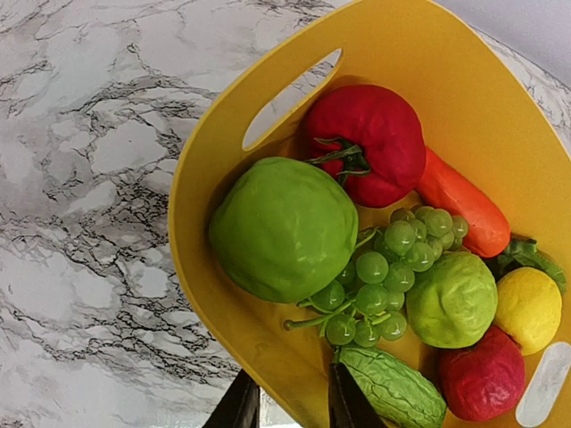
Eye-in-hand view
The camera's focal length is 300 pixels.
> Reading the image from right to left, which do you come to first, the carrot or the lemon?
the lemon
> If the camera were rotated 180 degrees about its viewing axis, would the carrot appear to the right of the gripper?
no
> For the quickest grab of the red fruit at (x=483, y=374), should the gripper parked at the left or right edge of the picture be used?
right
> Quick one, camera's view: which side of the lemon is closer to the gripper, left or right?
left
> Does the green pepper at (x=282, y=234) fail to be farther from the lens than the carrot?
yes
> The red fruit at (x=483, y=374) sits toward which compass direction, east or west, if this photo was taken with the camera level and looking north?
east
